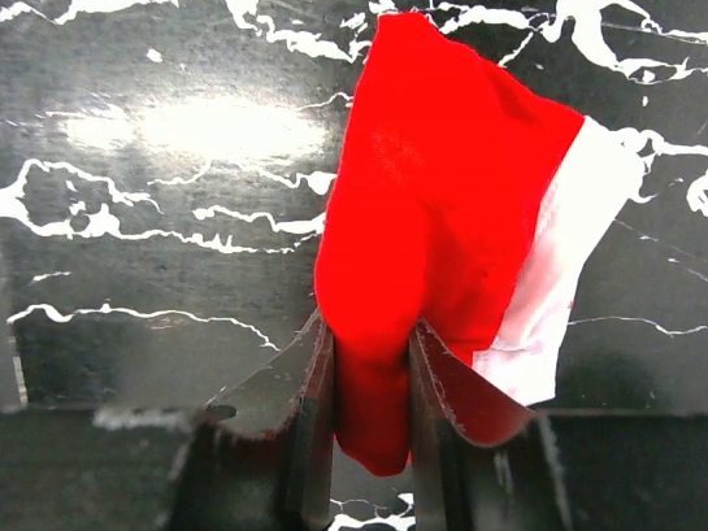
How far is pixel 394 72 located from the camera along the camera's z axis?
113 millimetres

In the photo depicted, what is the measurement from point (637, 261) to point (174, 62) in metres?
0.160

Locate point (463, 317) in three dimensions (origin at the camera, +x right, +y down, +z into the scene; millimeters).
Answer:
(28, 13, 131)

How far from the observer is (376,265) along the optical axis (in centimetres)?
11.4

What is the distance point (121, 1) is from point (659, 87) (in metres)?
0.162

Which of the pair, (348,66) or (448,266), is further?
(348,66)

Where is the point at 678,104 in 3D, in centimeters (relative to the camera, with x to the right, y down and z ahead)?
(10.2, -5.0, 15.2)

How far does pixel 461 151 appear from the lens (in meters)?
0.113

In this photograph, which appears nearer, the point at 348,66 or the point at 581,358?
the point at 348,66

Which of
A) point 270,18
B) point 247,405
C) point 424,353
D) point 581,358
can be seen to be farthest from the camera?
point 581,358

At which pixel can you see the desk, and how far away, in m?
(155, 239), 0.165 m

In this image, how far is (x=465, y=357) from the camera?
140 mm

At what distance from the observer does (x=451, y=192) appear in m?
0.114

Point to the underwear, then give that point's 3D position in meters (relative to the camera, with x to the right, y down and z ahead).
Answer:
(439, 187), at (0.019, -0.018, 0.114)

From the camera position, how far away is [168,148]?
0.514ft

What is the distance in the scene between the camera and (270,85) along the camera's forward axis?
0.151 meters

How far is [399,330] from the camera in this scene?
117 millimetres

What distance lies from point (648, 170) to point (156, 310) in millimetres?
167
